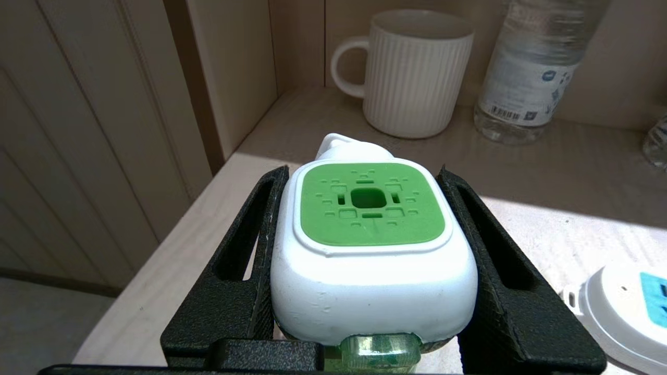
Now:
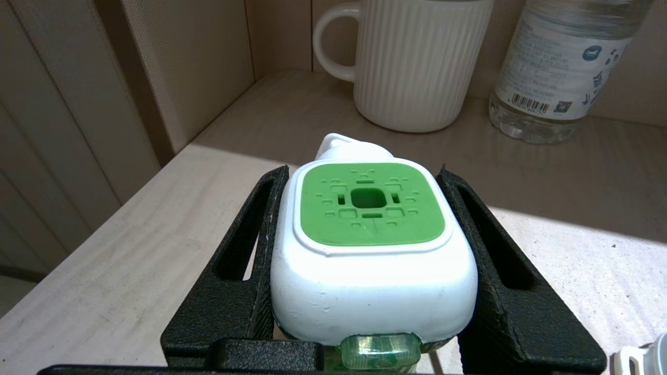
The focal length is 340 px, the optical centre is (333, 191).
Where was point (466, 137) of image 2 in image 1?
[456, 141]
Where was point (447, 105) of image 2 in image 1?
[440, 116]
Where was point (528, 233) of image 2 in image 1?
[504, 213]
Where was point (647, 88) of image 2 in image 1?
[599, 98]
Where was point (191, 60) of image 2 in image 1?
[237, 85]
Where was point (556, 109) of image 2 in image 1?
[525, 118]
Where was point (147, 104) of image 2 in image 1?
[207, 122]
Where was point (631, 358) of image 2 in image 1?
[570, 293]
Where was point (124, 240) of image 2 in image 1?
[202, 227]
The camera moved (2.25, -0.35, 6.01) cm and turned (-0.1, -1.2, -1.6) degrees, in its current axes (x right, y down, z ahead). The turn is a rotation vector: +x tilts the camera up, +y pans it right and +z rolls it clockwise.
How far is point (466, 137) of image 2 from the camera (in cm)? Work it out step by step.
Same point in image 1: (456, 141)
Lens distortion: small
With the camera's turn undone = (456, 141) rotated by (0.1, 1.2, 1.6) degrees = (466, 144)
Shift in y = 144 - 137 = 7 px, too small to triangulate
Depth ≈ 26.2 cm
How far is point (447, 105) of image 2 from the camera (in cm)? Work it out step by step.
Same point in image 1: (440, 116)
Lens distortion: small
With the camera's turn undone = (440, 116) rotated by (0.1, 1.2, 1.6) degrees = (450, 118)
Shift in y = 118 - 105 = 13 px
Pixels from centre = 118 - 191 = -73 px
Depth = (focal length × move down - pixels from centre × move ahead) / shift = (340 × (-0.35) - (-73) × 6.01) / 13 = (-119 - (-438.73)) / 13 = 319.73 / 13 = 24.6 cm
